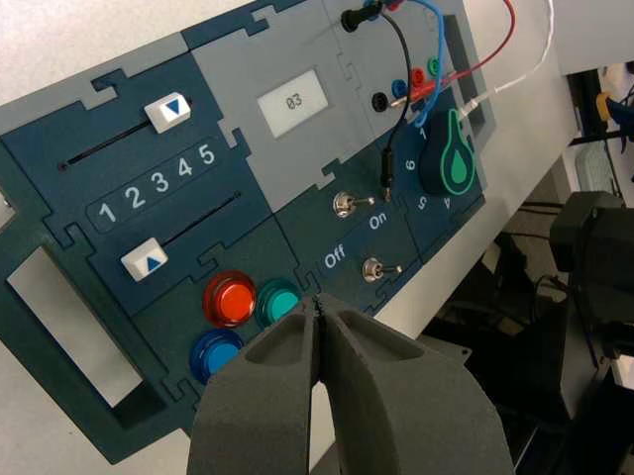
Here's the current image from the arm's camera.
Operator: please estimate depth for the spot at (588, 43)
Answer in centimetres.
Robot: Around 64.4 centimetres
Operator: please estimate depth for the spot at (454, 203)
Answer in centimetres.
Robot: Around 36.9 centimetres
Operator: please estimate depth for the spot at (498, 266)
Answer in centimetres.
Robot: Around 131.2 centimetres
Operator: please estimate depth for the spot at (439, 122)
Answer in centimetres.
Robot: Around 33.1 centimetres
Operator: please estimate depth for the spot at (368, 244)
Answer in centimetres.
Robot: Around 30.9 centimetres
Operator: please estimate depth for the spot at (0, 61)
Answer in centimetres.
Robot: Around 21.0 centimetres
